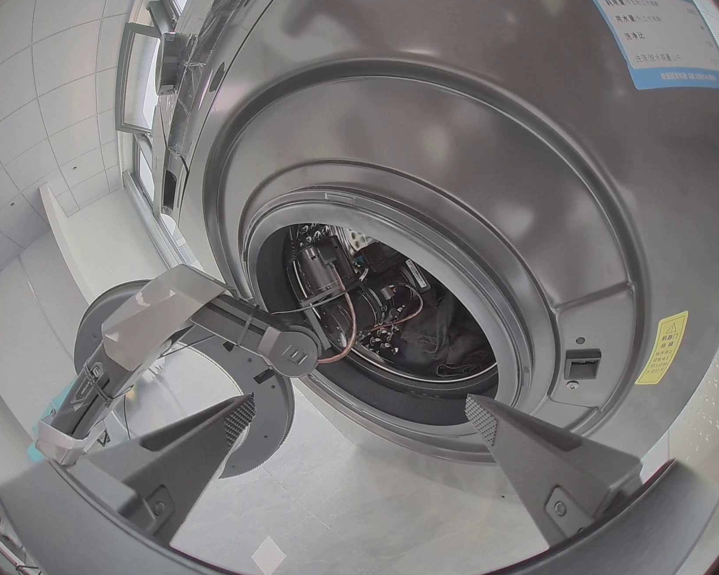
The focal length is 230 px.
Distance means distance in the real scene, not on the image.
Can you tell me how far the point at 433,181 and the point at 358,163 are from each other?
41mm

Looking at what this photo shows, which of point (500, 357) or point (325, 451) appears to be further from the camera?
point (325, 451)

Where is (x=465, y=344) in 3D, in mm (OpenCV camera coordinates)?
(141, 76, 283)

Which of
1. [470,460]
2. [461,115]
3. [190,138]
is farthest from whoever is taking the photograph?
[470,460]

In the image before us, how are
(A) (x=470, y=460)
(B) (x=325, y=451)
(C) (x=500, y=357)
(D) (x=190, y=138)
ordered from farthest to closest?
(B) (x=325, y=451)
(A) (x=470, y=460)
(D) (x=190, y=138)
(C) (x=500, y=357)

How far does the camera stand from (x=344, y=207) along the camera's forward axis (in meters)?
0.13

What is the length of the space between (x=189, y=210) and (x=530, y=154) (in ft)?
1.18

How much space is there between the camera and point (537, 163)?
6.6cm

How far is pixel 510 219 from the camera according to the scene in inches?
3.42

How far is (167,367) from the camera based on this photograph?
27.7cm

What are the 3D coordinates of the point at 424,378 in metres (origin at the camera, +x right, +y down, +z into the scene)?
(0.098, 0.138, 0.324)

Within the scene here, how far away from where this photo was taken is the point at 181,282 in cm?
20.5

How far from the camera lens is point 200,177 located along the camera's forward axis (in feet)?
0.63

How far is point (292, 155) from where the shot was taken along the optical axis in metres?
0.13

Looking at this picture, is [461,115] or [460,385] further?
[460,385]

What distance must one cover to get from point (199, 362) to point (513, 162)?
1.395 feet

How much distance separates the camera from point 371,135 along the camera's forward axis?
3.82 inches

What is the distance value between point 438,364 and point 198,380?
1.217ft

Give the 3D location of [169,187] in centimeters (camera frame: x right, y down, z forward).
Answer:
(-26.9, -14.0, 24.5)

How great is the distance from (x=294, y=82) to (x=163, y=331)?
0.24 m

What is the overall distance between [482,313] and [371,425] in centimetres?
33.8

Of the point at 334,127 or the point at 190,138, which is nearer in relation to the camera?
the point at 334,127

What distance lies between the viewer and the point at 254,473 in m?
0.64
